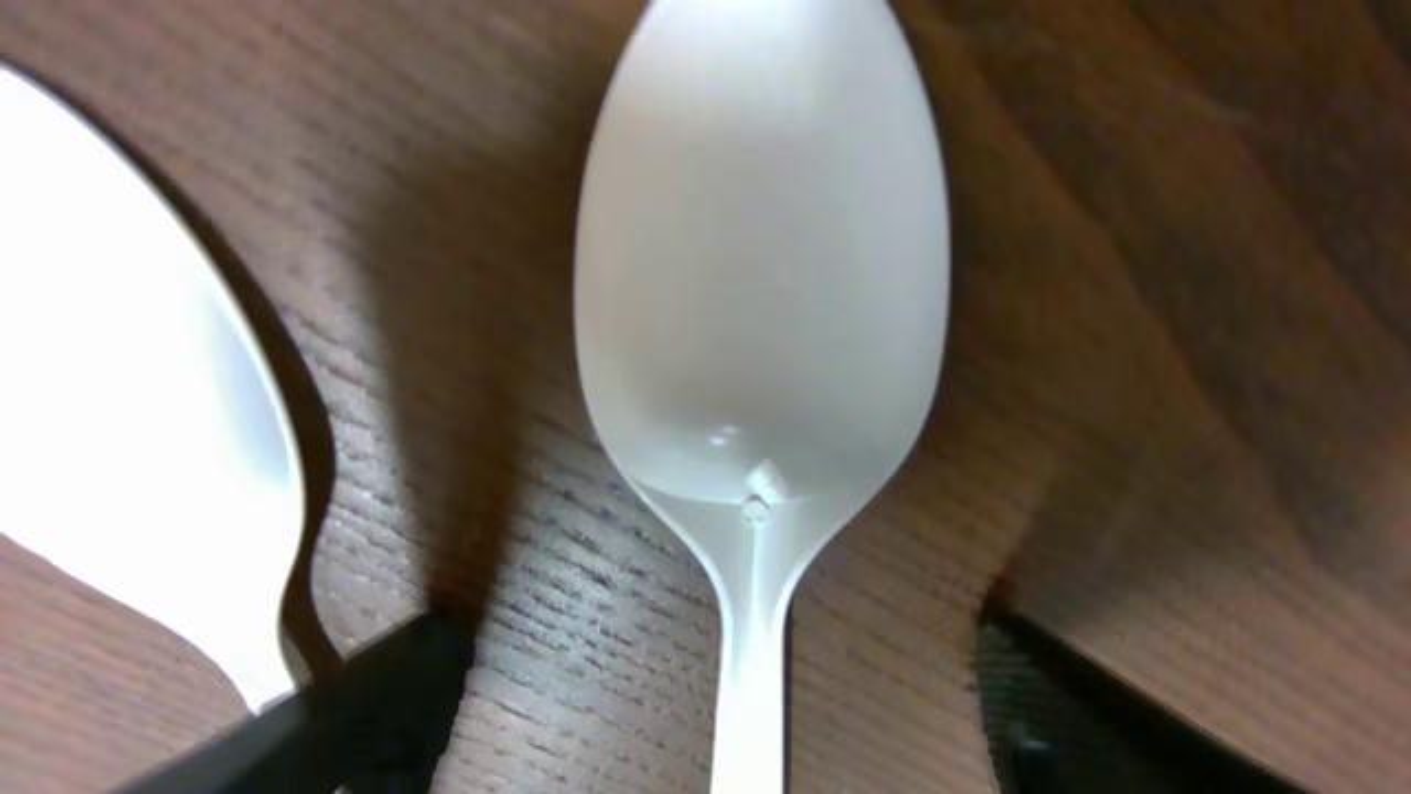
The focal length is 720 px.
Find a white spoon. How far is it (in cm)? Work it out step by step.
Pixel: (761, 290)
Endpoints: (587, 397), (931, 397)
Span in the image = 931 − 587 = 344 px
Physical span ≈ 3.8 cm
Depth = focal length × physical span ÷ span in the image = 720 × 3.8 ÷ 344 = 8.0 cm
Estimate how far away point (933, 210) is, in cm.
7.0
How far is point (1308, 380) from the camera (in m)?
0.080
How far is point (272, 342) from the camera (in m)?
0.077
